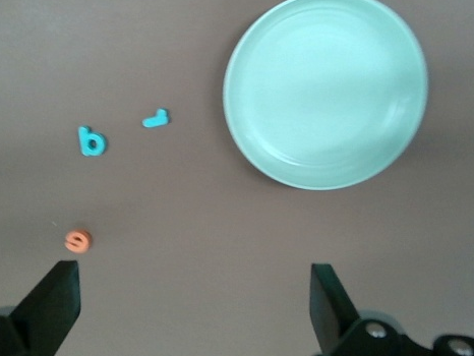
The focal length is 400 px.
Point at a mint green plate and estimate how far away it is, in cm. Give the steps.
Position in the image: (327, 78)
Edge pixels: (224, 90), (426, 90)
Apparent size = 426 - 224 = 202 px
True size ~ 19.8 cm
Depth = focal length * true size / apparent size = 400 * 19.8 / 202 = 39.2 cm
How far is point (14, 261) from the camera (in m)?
0.465
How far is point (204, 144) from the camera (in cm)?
42.7
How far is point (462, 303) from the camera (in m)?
0.459
